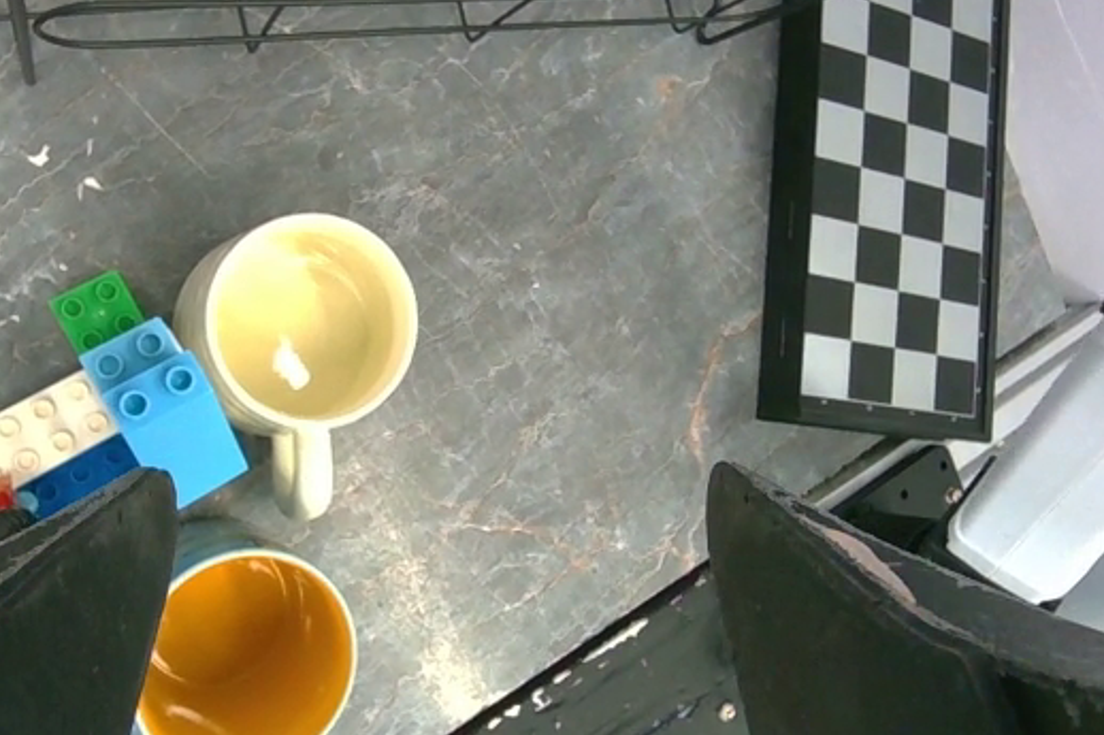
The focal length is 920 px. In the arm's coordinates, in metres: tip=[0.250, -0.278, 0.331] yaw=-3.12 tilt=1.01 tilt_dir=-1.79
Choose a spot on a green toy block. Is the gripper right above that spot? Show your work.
Green toy block: at (99, 314)
Where the gripper would land: (249, 466)
Offset right in the picture ≈ -0.052 m
Offset up in the picture ≈ 0.064 m
Picture right, in the arm's axes = (cos(yaw), sin(yaw)) = (cos(-3.12), sin(-3.12)) = (-1.000, -0.022)
Picture up, in the arm's axes = (-sin(yaw), cos(yaw)) = (0.022, -1.000)
Move = offset right × picture right + offset up × picture up = -0.052 × (-1.000, -0.022) + 0.064 × (0.022, -1.000) = (0.053, -0.063) m
Goal = tip + move = (0.250, -0.278) + (0.053, -0.063) = (0.303, -0.341) m
Distance to move = √(0.053² + (-0.063)²) = 0.082 m
Lined up (within 0.02 m)? 0.082 ≥ 0.02, so no
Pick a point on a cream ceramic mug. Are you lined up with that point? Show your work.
Cream ceramic mug: at (293, 320)
Where the gripper would land: (249, 466)
Offset right in the picture ≈ 0.041 m
Offset up in the picture ≈ 0.069 m
Picture right, in the arm's axes = (cos(yaw), sin(yaw)) = (cos(-3.12), sin(-3.12)) = (-1.000, -0.022)
Picture up, in the arm's axes = (-sin(yaw), cos(yaw)) = (0.022, -1.000)
Move = offset right × picture right + offset up × picture up = 0.041 × (-1.000, -0.022) + 0.069 × (0.022, -1.000) = (-0.039, -0.070) m
Goal = tip + move = (0.250, -0.278) + (-0.039, -0.070) = (0.211, -0.348) m
Distance to move = √((-0.039)² + (-0.070)²) = 0.080 m
Lined up (within 0.02 m)? 0.080 ≥ 0.02, so no
